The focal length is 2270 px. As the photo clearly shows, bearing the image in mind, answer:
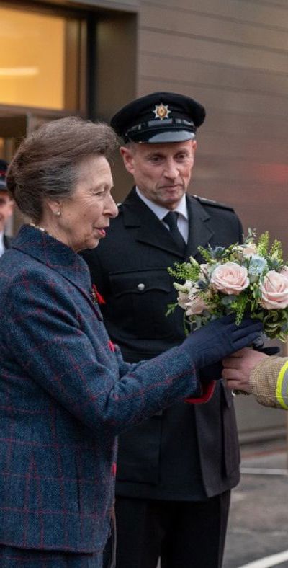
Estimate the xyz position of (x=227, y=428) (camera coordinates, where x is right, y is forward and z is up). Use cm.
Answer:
(30, 805, -51)

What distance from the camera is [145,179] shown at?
8164 mm

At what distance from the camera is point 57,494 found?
19.2 ft

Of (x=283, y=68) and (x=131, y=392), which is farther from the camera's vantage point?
(x=283, y=68)

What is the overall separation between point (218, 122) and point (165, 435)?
9610 millimetres

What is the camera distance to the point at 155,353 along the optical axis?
7.80 m

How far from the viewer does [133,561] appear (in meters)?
7.84

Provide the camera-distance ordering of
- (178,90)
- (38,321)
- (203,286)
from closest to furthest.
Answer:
(38,321)
(203,286)
(178,90)

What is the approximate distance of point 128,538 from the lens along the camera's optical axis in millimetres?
7746

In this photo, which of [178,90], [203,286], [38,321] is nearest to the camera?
[38,321]

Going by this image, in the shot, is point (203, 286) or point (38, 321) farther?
point (203, 286)

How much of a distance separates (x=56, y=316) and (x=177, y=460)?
2.15 metres

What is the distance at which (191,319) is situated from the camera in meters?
7.25

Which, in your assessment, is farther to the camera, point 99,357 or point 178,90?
point 178,90

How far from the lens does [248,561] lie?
39.4ft

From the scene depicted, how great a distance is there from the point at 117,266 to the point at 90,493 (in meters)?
2.16

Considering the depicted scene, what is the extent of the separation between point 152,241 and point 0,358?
2.27 m

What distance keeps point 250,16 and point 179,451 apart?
10.3 meters

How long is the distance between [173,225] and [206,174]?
8.93 meters

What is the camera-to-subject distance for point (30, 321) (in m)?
5.72

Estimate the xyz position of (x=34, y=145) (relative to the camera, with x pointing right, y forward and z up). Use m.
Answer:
(-0.29, 6.10, 0.37)

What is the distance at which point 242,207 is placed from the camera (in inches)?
698

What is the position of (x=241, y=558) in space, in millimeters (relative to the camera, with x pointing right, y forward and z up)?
(524, 12172, -1470)
